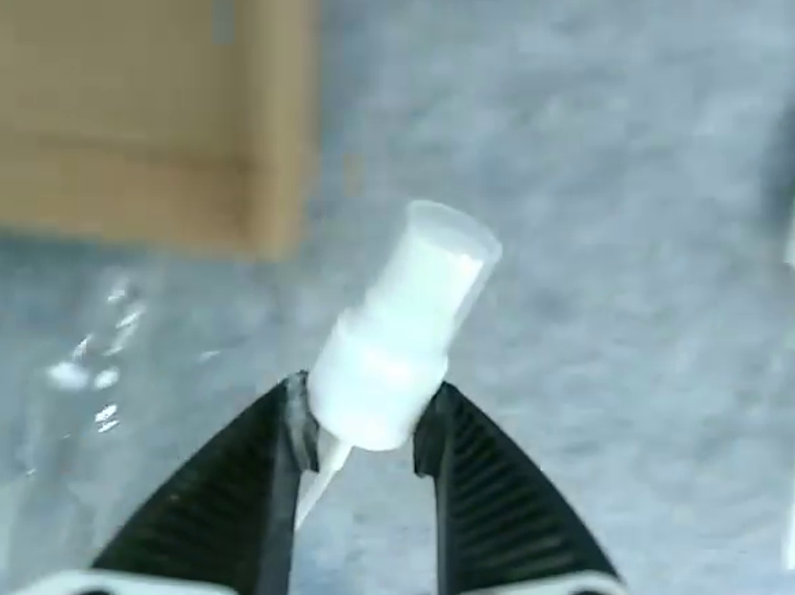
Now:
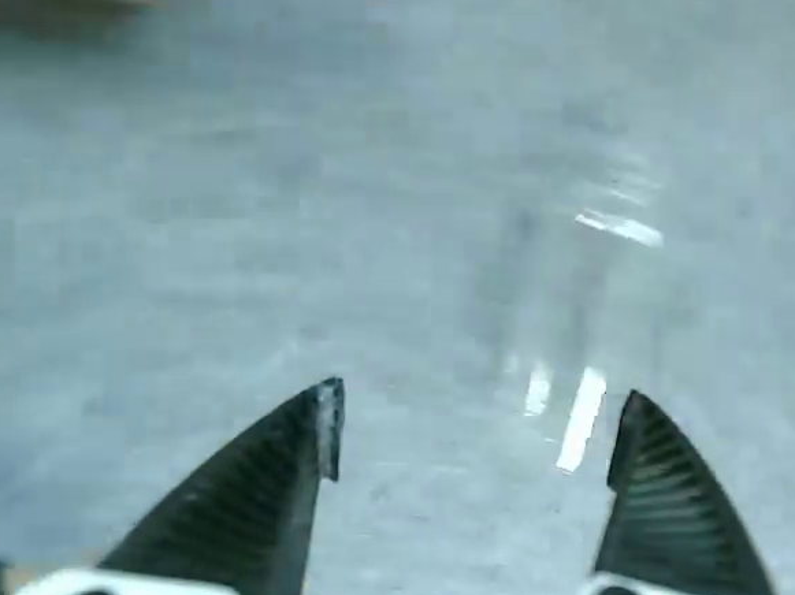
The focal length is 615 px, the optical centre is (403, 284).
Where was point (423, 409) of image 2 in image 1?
[714, 515]
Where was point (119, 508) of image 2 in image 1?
[403, 590]
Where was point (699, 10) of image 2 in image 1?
out of view
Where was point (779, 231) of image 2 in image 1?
out of view
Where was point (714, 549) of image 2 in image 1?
on the gripper
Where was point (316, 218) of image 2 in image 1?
[597, 353]
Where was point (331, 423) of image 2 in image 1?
on the gripper
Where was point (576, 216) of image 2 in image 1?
out of view
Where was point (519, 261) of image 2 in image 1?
out of view
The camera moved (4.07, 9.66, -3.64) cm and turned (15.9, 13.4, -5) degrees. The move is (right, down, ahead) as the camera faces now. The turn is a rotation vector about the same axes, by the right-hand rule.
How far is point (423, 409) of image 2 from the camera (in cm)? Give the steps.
In image 1: (714, 515)
Lens distortion: small
Without the rotation = (714, 515) rotated by (-15.9, -13.4, 5) degrees = (553, 730)
Parallax in y = 730 - 409 = 321 px
Pixels from centre = 730 - 284 = 446 px
Depth = (focal length * move down - pixels from centre * move ahead) / parallax = (615 * 9.66 - 446 * (-3.64)) / 321 = (5940.9 - (-1623.44)) / 321 = 7564.34 / 321 = 23.6 cm
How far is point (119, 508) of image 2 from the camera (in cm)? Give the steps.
In image 1: (403, 590)
Lens distortion: small
Without the rotation = (403, 590) rotated by (-15.9, -13.4, 5) degrees = (197, 855)
Parallax in y = 855 - 508 = 347 px
Pixels from centre = 855 - 284 = 571 px
Depth = (focal length * move down - pixels from centre * move ahead) / parallax = (615 * 9.66 - 571 * (-3.64)) / 347 = (5940.9 - (-2078.44)) / 347 = 8019.34 / 347 = 23.1 cm
